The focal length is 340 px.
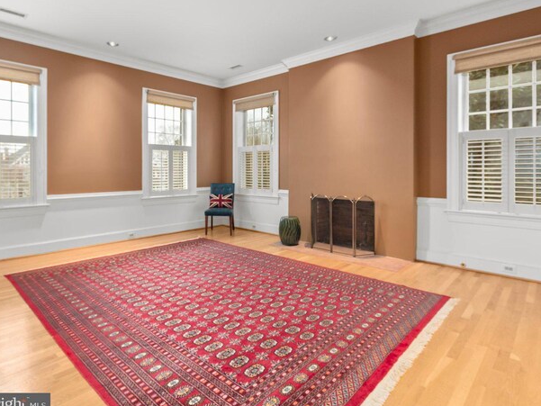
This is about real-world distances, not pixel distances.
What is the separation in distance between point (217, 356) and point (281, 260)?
234 centimetres

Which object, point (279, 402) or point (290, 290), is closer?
point (279, 402)

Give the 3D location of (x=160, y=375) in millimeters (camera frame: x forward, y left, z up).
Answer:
(1960, 639, -1005)

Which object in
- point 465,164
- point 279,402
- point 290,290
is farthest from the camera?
point 465,164

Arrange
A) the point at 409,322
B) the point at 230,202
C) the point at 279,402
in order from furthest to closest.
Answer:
the point at 230,202
the point at 409,322
the point at 279,402

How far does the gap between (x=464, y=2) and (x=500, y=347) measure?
359 centimetres

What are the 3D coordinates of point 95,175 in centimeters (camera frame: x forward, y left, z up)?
(530, 277, 44)

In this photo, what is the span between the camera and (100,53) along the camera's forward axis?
205 inches

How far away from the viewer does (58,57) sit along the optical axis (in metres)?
4.83

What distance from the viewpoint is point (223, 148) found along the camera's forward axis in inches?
282

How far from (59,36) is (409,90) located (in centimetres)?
486

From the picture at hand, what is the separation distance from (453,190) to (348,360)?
2.93 m

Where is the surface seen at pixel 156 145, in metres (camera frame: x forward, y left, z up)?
(6.07, 2.08, 1.05)

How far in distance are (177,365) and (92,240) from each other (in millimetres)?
3950

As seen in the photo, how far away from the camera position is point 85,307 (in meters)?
2.92

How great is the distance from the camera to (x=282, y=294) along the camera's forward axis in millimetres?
3240

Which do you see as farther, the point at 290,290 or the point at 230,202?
the point at 230,202

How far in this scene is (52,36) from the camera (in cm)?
468

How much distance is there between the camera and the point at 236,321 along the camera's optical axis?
267 cm

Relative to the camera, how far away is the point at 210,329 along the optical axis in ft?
8.32

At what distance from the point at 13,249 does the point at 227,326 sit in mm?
3700

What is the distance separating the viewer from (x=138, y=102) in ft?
18.9

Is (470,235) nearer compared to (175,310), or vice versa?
(175,310)
